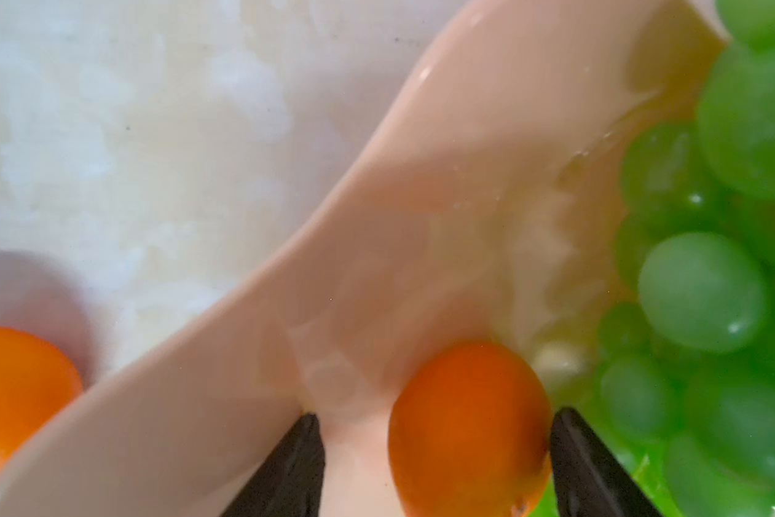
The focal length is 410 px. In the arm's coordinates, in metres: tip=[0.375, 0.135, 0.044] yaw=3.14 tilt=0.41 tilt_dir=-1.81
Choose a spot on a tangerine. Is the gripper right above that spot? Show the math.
Tangerine: at (487, 501)
Spot straight below the gripper: (441, 439)
Gap right in the image ≈ 0.009 m
Gap up in the image ≈ -0.006 m
Image right, in the arm's axes = (cos(yaw), sin(yaw)) = (cos(3.14), sin(3.14)) = (-1.000, 0.002)
Image up, in the arm's axes = (-sin(yaw), cos(yaw)) = (-0.002, -1.000)
Move = gap right · image right + gap up · image up = 0.009 · (-1.000, 0.002) + (-0.006) · (-0.002, -1.000) = (-0.009, 0.006) m
Target = tip + move = (0.375, 0.135) + (-0.009, 0.006) = (0.366, 0.141) m
Length of the move = √((-0.009)² + 0.006²) = 0.011 m
Lined up (within 0.02 m)? 0.011 < 0.02, so yes
